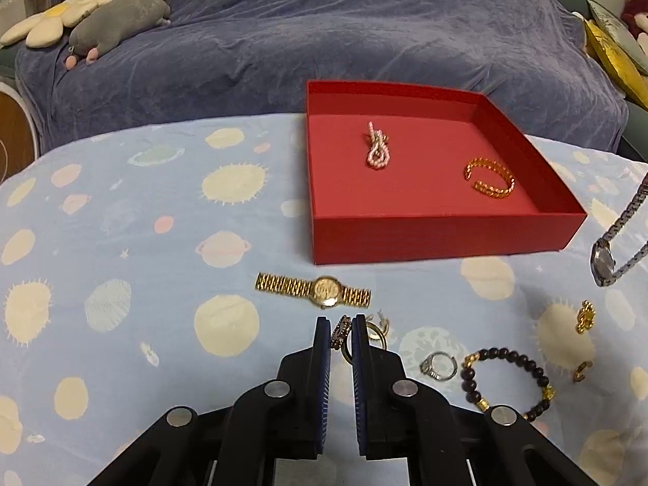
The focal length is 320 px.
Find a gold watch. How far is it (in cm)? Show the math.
Location: (325, 292)
Endpoints: (259, 273), (369, 304)
Apparent size = √((369 − 259)² + (304 − 273)²) = 114 px
Actual size ≈ 7.9 cm
Distance = focal length × actual size ÷ apparent size = 320 × 7.9 ÷ 114 = 22.2 cm
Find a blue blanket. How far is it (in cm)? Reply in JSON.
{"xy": [277, 2], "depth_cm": 86.0}
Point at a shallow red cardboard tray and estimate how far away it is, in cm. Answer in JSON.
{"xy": [433, 135], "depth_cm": 36.7}
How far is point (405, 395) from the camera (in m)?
0.074
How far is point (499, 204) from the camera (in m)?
0.292
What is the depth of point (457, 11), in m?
0.908
